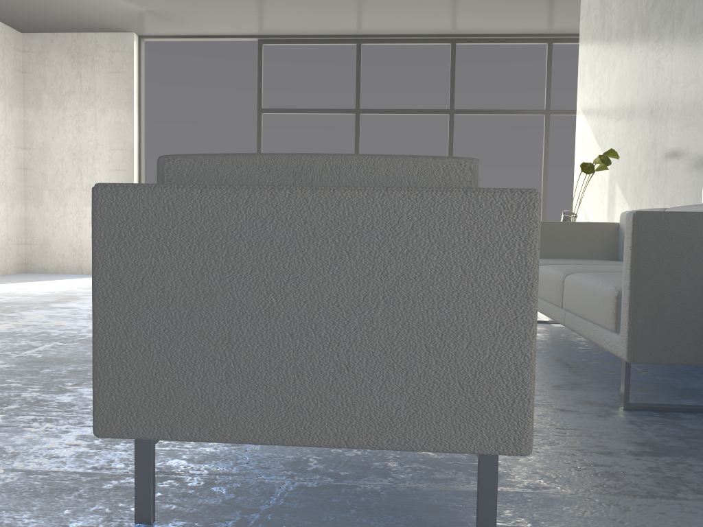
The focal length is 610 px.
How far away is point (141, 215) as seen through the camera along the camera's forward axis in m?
1.02

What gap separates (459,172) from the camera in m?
1.04

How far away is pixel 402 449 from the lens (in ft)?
3.31

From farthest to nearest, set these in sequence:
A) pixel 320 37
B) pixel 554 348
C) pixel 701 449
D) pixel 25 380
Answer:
1. pixel 320 37
2. pixel 554 348
3. pixel 25 380
4. pixel 701 449

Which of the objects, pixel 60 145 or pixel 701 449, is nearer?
pixel 701 449

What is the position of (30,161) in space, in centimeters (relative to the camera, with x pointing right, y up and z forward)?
(-337, 107, 639)

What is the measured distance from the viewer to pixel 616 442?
1.53m

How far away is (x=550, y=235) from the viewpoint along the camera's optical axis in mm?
3499

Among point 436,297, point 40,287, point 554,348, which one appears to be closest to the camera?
point 436,297

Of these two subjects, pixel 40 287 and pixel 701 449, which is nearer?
pixel 701 449

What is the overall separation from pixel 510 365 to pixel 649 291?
3.15 ft

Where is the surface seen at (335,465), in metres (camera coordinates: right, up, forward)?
(-0.04, -0.45, 1.35)

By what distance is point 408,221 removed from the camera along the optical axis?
99 centimetres

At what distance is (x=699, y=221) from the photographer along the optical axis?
67.6 inches

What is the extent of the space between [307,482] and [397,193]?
65cm

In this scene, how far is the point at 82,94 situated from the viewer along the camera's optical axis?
6304mm

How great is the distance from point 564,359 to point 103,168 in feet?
17.5

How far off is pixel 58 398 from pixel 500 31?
550 centimetres

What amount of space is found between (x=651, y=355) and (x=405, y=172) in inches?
44.1

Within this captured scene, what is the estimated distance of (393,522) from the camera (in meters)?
1.09

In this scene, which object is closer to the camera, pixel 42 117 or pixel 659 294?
pixel 659 294

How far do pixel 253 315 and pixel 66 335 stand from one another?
86.8 inches

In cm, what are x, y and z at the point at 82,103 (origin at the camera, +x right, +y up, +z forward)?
(-279, 165, 631)
